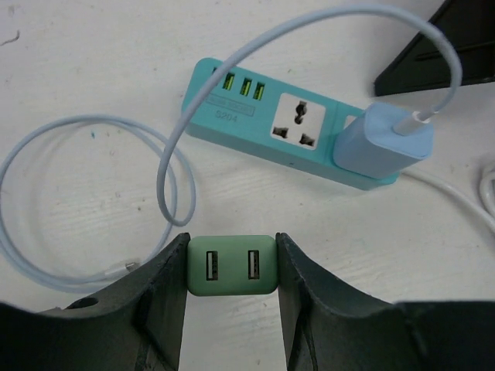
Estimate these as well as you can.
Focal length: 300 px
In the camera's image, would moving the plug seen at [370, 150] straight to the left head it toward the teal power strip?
yes
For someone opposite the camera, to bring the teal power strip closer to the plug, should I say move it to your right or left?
left
